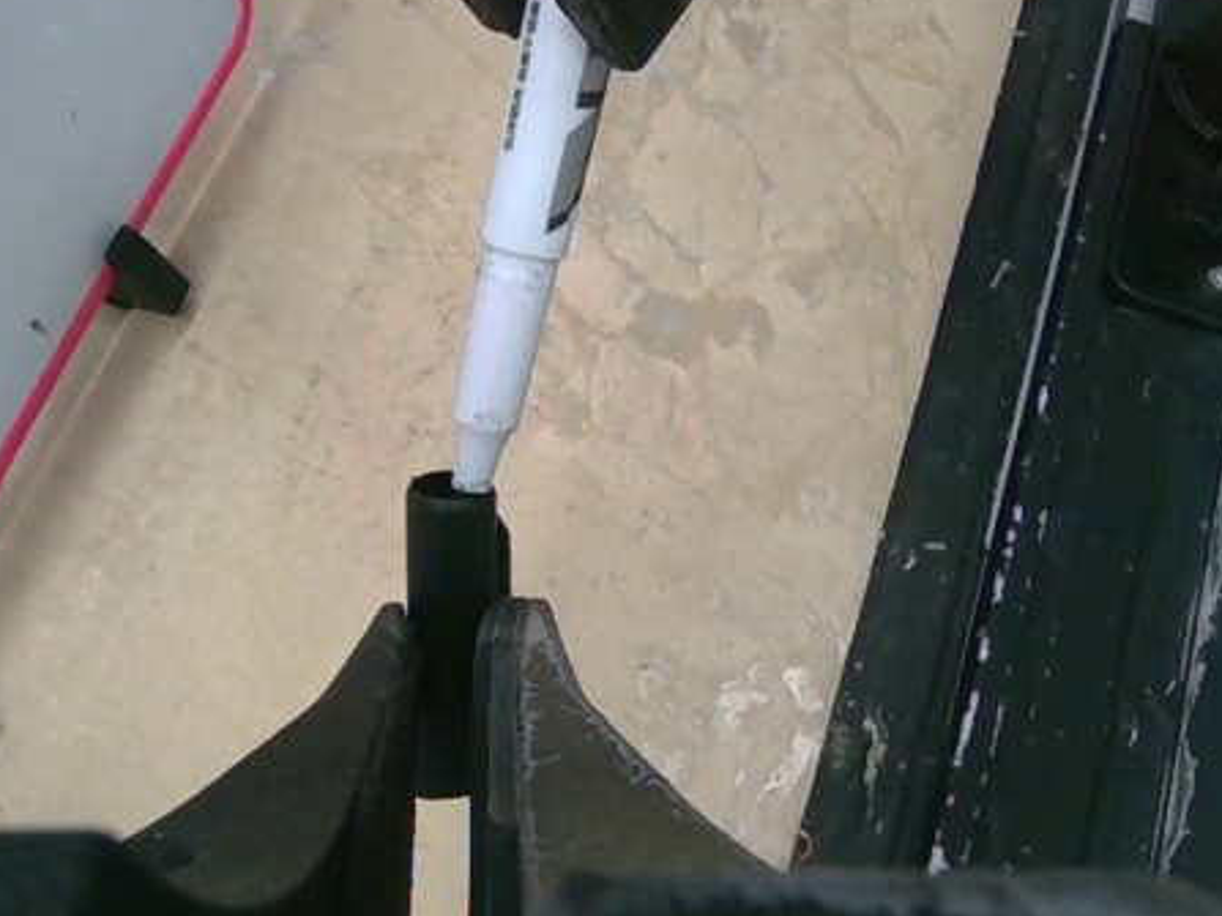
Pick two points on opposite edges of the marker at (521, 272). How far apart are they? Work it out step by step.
Physical span ~ 5.3 cm
Endpoints: (479, 491), (570, 24)
Span in the image = sqrt((570 - 479)**2 + (491 - 24)**2) = 476 px
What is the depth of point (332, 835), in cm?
7.8
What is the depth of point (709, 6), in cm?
44.1
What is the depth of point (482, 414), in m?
0.132
